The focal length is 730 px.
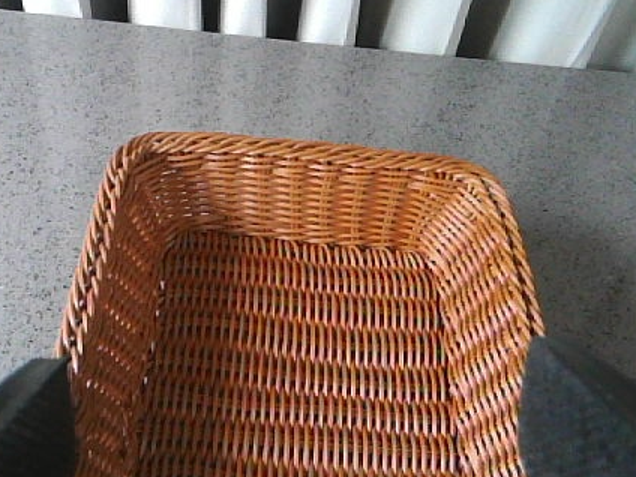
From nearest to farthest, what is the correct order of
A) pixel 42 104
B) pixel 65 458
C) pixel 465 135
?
pixel 65 458 → pixel 42 104 → pixel 465 135

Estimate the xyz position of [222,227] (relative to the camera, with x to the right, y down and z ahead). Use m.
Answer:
(-0.061, -0.007, 0.472)

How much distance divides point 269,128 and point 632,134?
30.9 centimetres

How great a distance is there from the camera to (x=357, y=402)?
408 mm

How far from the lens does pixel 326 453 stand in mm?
387

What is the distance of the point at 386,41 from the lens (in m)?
0.666

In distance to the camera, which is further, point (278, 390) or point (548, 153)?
point (548, 153)

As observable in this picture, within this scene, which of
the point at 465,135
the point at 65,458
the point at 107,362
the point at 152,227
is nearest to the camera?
the point at 65,458

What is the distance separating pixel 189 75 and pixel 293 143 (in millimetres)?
180

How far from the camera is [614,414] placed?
0.084m

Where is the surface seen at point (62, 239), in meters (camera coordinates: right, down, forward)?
(-0.162, 0.000, 0.468)

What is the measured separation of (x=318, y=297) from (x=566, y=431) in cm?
35.6

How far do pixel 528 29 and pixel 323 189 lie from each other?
30.7cm

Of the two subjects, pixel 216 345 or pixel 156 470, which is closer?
pixel 156 470

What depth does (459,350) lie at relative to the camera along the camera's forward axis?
1.405 feet

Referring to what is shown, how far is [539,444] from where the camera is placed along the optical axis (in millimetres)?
103

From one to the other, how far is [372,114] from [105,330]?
306 millimetres

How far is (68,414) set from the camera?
10.1cm

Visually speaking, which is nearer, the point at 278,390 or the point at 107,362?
the point at 107,362

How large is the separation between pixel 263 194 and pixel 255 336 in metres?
0.092

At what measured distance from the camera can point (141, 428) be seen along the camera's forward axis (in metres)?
0.383

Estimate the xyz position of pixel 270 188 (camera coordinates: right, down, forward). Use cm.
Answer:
(-3.0, -3.2, 46.1)

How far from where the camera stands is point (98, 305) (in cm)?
36.8
